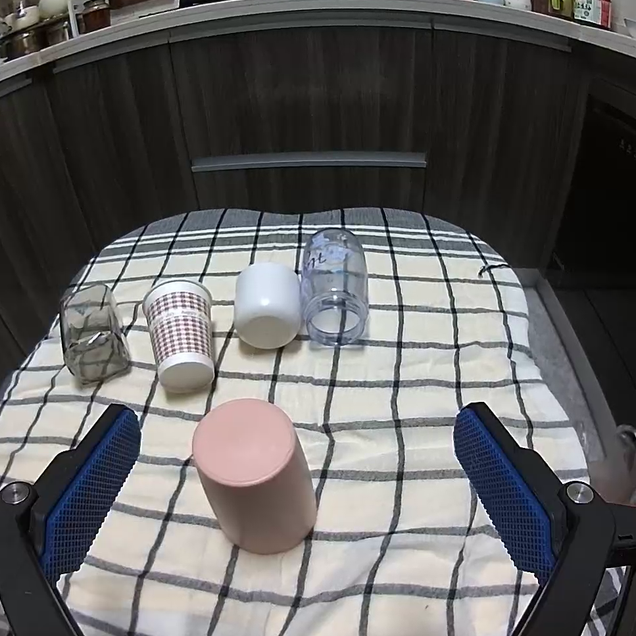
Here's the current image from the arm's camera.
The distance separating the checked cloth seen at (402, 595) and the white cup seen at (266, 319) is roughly 10.2 inches.
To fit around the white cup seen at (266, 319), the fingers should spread 2.4 inches.
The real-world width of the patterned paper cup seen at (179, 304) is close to 2.3 inches.
